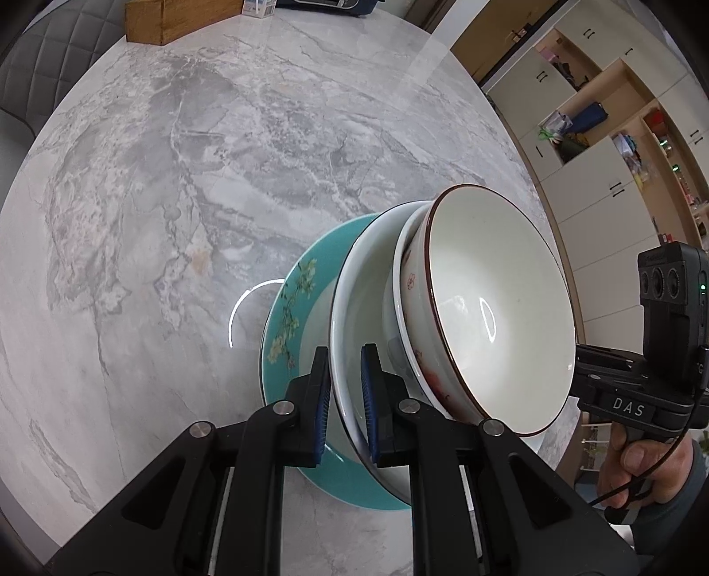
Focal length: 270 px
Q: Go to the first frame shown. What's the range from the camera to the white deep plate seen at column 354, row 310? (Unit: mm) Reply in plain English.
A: It's about 114 mm away.
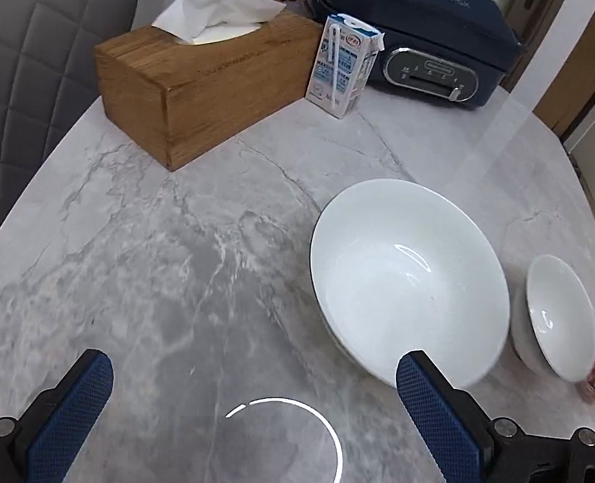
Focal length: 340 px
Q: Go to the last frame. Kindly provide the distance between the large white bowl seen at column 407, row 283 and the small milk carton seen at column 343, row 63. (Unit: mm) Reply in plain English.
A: About 228 mm.
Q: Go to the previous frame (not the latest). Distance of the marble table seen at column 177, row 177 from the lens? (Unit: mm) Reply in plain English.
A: Close to 186 mm.
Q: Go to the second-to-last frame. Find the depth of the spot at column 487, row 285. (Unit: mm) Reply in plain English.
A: The spot at column 487, row 285 sits about 144 mm away.
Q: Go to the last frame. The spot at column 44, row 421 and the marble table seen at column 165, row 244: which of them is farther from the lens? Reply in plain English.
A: The marble table seen at column 165, row 244, by depth.
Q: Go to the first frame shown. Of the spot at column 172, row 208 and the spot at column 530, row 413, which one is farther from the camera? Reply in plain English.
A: The spot at column 172, row 208 is farther.
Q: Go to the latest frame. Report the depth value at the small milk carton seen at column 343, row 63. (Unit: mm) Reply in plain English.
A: Depth: 327 mm.
